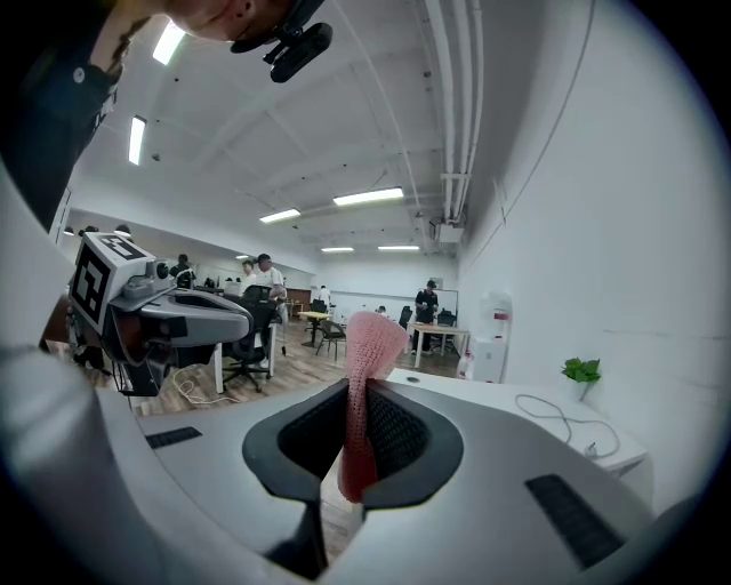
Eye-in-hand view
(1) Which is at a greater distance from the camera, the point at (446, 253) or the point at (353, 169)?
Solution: The point at (446, 253).
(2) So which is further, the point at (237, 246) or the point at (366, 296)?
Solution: The point at (366, 296).
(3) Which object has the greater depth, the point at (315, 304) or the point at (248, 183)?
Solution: The point at (315, 304).
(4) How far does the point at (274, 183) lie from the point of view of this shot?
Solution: 3.37m.
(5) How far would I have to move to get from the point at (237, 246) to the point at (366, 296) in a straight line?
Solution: 4.24m.
